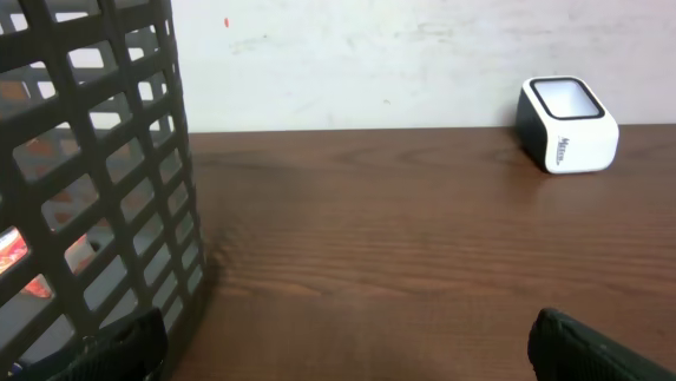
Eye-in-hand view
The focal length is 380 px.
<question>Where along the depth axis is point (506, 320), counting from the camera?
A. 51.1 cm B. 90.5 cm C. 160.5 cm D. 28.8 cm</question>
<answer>D. 28.8 cm</answer>
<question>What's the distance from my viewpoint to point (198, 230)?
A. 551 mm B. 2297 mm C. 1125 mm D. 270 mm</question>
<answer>D. 270 mm</answer>
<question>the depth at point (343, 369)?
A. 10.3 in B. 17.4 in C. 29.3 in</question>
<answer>A. 10.3 in</answer>
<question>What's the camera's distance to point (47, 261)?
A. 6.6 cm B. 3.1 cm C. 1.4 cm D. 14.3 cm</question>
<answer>D. 14.3 cm</answer>
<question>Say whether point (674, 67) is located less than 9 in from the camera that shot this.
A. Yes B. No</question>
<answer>B. No</answer>
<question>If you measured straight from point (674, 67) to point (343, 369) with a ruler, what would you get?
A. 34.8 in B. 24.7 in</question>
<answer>B. 24.7 in</answer>
